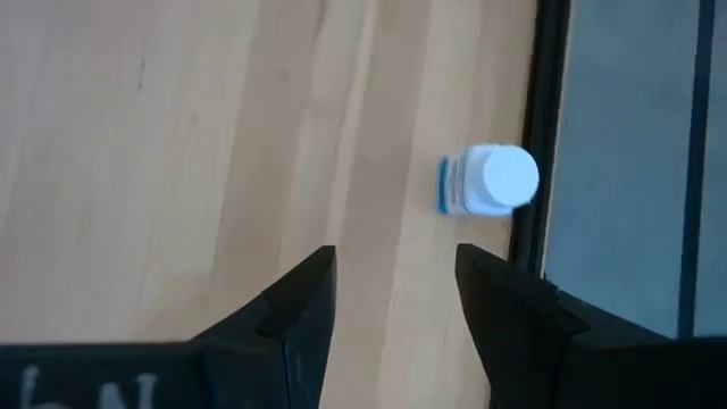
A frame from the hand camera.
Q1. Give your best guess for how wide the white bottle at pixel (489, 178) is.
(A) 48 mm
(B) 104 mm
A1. (A) 48 mm

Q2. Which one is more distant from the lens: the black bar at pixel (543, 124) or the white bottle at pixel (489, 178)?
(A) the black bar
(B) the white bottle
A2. (A) the black bar

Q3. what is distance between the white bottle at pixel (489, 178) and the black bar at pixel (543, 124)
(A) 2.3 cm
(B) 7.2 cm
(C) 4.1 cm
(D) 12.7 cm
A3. (D) 12.7 cm

